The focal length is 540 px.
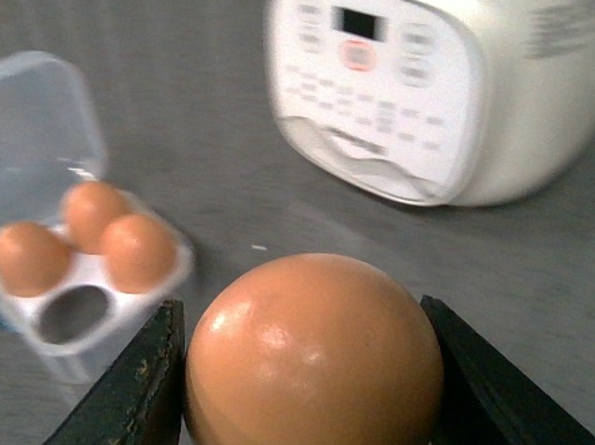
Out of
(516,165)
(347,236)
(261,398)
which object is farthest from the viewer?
(347,236)

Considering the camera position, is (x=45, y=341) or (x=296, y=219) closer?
(x=45, y=341)

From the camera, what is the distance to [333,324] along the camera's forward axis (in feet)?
0.261

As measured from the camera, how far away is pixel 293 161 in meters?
0.427

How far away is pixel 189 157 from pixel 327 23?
0.592 feet

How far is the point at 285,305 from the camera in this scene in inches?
3.21

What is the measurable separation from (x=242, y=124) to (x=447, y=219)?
0.200 m

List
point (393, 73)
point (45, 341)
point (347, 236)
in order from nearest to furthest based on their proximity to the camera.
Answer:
1. point (45, 341)
2. point (393, 73)
3. point (347, 236)

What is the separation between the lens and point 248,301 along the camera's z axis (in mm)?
84

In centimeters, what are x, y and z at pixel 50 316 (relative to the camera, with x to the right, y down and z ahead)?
(-13.8, 5.3, 29.0)

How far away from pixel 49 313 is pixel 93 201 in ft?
0.227

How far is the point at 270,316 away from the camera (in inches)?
3.18

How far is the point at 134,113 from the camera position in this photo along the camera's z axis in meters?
0.500

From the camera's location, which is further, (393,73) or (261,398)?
(393,73)

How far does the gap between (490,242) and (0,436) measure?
0.995ft

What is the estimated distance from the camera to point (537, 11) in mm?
259

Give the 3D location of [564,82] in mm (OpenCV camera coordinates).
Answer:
(140, -74, 292)

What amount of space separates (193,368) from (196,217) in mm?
307

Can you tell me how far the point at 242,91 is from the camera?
1.692 feet

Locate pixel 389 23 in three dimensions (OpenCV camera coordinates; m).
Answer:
(0.048, -0.104, 0.282)

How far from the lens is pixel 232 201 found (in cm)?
39.5

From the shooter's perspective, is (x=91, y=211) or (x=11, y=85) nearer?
(x=11, y=85)
